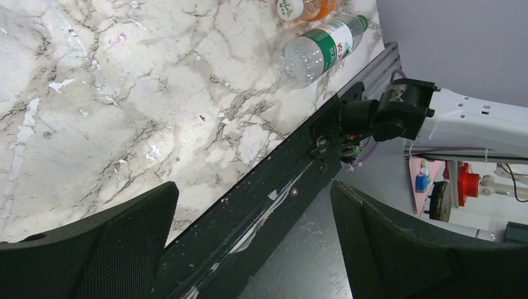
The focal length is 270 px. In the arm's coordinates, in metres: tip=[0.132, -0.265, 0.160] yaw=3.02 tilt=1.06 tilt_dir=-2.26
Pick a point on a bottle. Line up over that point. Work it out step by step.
Bottle: pixel (319, 48)
Spot straight below the gripper: (146, 165)
Error right in the image ≈ 0.197 m
Error up in the image ≈ 0.142 m
Image right, in the arm's axes = (cos(yaw), sin(yaw)) = (cos(3.02), sin(3.02)) = (-0.993, 0.121)
Image up, in the arm's axes = (-sin(yaw), cos(yaw)) = (-0.121, -0.993)
Move = error right × image right + error up × image up = 0.197 × (-0.993, 0.121) + 0.142 × (-0.121, -0.993) = (-0.213, -0.117) m
Target = tip + move = (0.132, -0.265) + (-0.213, -0.117) = (-0.081, -0.382) m
Length of the move = √((-0.213)² + (-0.117)²) = 0.243 m
Already lined up (within 0.02 m)? 0.243 ≥ 0.02, so no
